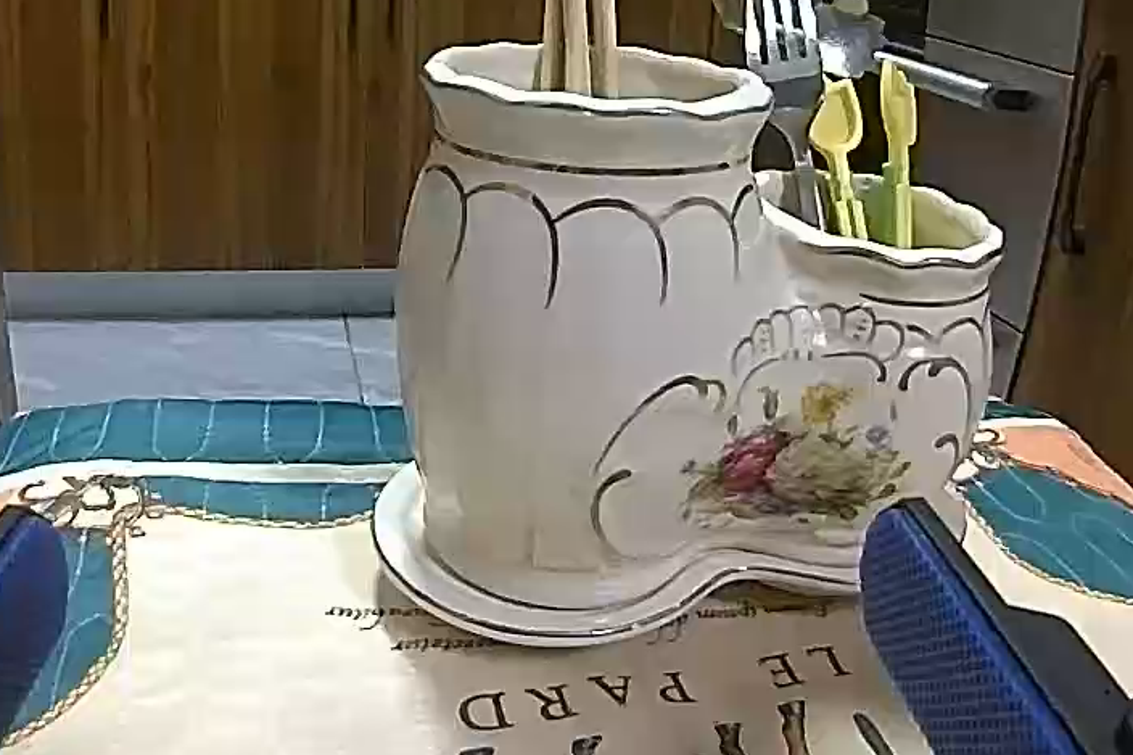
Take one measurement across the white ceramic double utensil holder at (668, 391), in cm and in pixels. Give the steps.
Actual size ≈ 14.6 cm
Edges: (666, 619), (718, 66)
Size in pixels = √((718 - 666)² + (619 - 66)²) = 555 px
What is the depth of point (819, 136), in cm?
29.0
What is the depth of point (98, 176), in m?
1.580
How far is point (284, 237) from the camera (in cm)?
167.7
